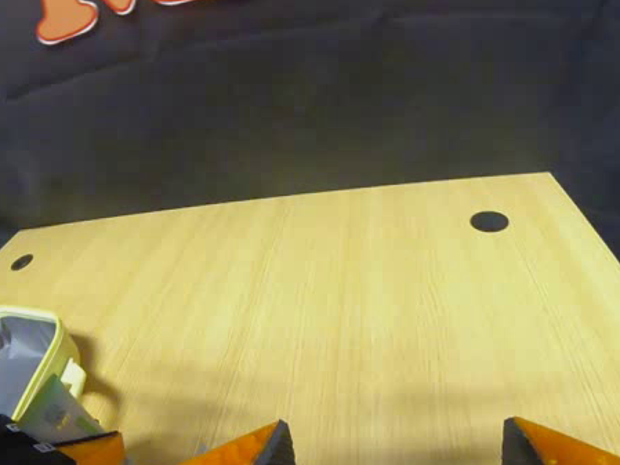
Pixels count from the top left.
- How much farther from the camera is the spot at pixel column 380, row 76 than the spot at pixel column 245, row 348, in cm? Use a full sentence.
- The spot at pixel column 380, row 76 is farther from the camera than the spot at pixel column 245, row 348 by 13.4 centimetres.
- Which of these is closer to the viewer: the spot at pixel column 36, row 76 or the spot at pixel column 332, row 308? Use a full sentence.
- Checking the spot at pixel column 36, row 76 against the spot at pixel column 332, row 308, the one with less depth is the spot at pixel column 332, row 308.
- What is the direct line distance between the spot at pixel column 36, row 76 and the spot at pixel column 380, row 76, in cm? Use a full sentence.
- The spot at pixel column 380, row 76 lies at a distance from the spot at pixel column 36, row 76 of about 55.1 centimetres.
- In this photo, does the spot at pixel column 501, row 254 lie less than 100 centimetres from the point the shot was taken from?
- Yes.
